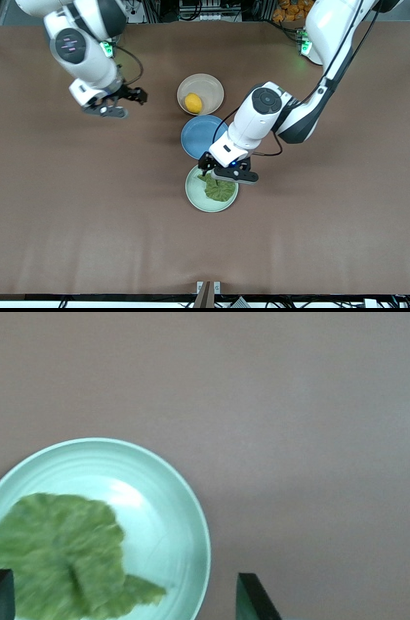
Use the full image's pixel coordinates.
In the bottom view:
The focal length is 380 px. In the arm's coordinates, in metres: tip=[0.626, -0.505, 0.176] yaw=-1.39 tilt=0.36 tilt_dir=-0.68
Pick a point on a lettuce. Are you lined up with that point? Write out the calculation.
Lettuce: pixel (64, 560)
Going straight down, the gripper lands at: (87, 549)
Offset right in the image ≈ -0.018 m
Offset up in the image ≈ -0.008 m
Image right, in the arm's axes = (cos(yaw), sin(yaw)) = (cos(-1.39), sin(-1.39)) = (0.180, -0.984)
Image up, in the arm's axes = (-sin(yaw), cos(yaw)) = (0.984, 0.180)
Move = offset right × image right + offset up × image up = -0.018 × (0.180, -0.984) + (-0.008) × (0.984, 0.180) = (-0.011, 0.016) m
New position = tip + move = (0.626, -0.505) + (-0.011, 0.016) = (0.615, -0.489) m
Distance to move = √((-0.011)² + 0.016²) = 0.019 m
Lined up (within 0.02 m)? 0.019 < 0.02, so yes
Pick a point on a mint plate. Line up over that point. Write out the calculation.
Mint plate: pixel (174, 502)
Going straight down, the gripper lands at: (87, 549)
Offset right in the image ≈ 0.076 m
Offset up in the image ≈ 0.038 m
Image right, in the arm's axes = (cos(yaw), sin(yaw)) = (cos(-1.39), sin(-1.39)) = (0.180, -0.984)
Image up, in the arm's axes = (-sin(yaw), cos(yaw)) = (0.984, 0.180)
Move = offset right × image right + offset up × image up = 0.076 × (0.180, -0.984) + 0.038 × (0.984, 0.180) = (0.051, -0.068) m
New position = tip + move = (0.626, -0.505) + (0.051, -0.068) = (0.677, -0.573) m
Distance to move = √(0.051² + (-0.068)²) = 0.085 m
Lined up to begin with (within 0.02 m)? 0.085 ≥ 0.02, so no
